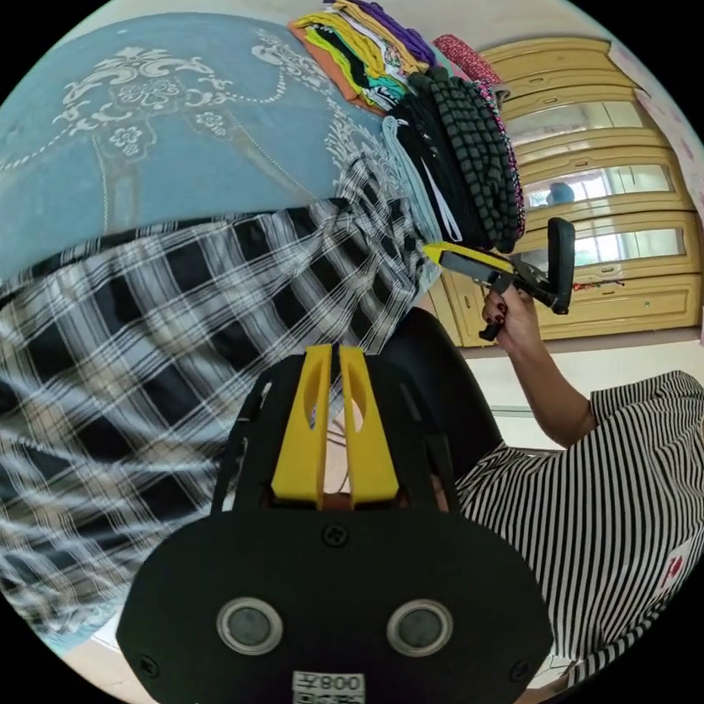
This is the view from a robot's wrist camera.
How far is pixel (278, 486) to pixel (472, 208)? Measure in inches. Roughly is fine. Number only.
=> 25
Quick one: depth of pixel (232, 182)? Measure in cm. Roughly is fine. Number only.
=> 22
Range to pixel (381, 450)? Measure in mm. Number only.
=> 73
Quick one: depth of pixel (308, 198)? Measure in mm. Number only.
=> 297
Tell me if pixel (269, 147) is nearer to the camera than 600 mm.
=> yes
